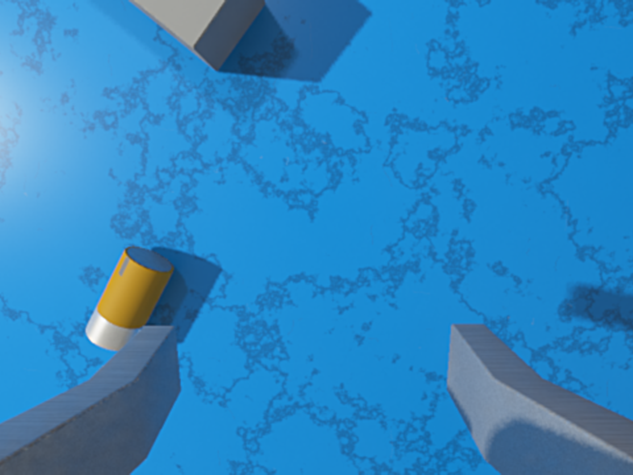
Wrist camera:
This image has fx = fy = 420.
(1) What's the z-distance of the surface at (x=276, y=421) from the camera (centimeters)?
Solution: 30.6 cm.
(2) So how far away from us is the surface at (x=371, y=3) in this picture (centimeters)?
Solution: 25.9 cm.
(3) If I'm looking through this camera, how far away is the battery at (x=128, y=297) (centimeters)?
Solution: 25.5 cm.
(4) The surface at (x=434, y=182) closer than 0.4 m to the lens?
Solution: Yes.
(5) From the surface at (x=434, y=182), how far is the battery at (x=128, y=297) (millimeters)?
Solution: 209 mm.
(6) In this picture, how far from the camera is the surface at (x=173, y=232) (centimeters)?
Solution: 28.2 cm.
